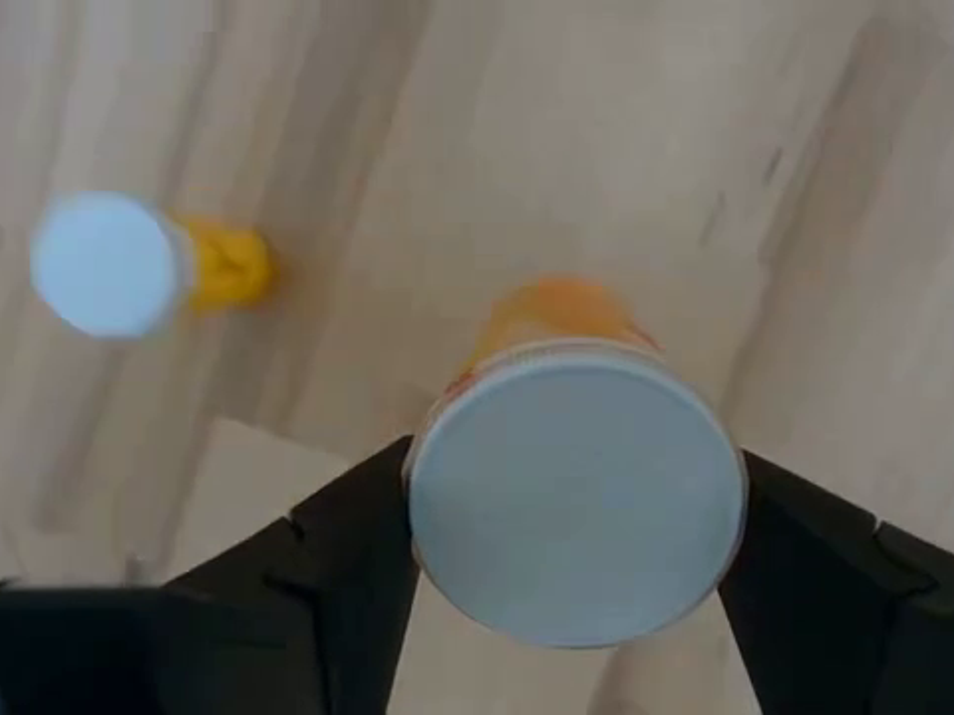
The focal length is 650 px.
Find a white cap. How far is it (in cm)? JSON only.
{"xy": [112, 257], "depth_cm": 11.4}
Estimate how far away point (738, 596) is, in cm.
8.9
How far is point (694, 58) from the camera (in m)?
0.162
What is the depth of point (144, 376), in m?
0.172
